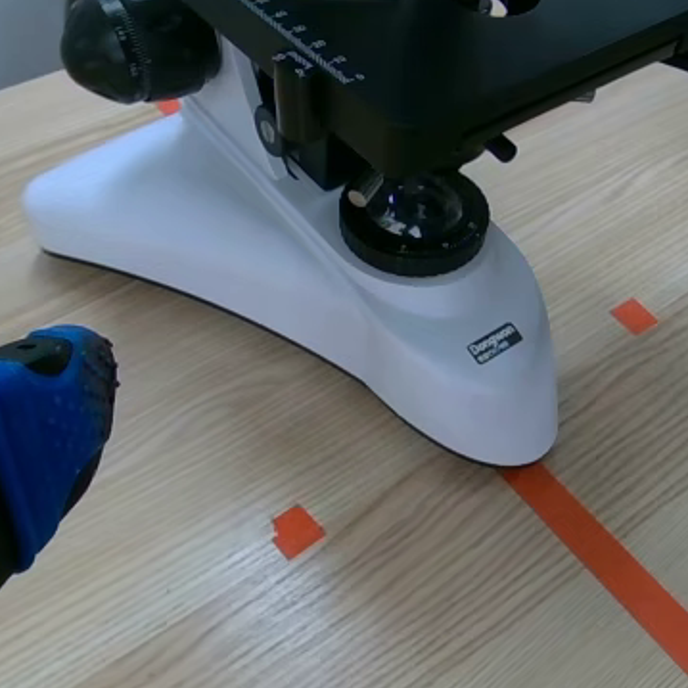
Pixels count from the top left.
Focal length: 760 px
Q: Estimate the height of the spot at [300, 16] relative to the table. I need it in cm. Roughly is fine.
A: 18 cm.
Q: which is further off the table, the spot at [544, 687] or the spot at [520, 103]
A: The spot at [520, 103].
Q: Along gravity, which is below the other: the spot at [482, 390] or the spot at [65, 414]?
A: The spot at [482, 390].
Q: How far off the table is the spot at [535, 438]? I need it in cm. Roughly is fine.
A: 2 cm.
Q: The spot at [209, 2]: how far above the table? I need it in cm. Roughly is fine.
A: 17 cm.
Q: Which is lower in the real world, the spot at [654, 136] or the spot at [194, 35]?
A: The spot at [654, 136].
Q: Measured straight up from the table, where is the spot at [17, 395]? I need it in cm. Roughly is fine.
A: 22 cm.
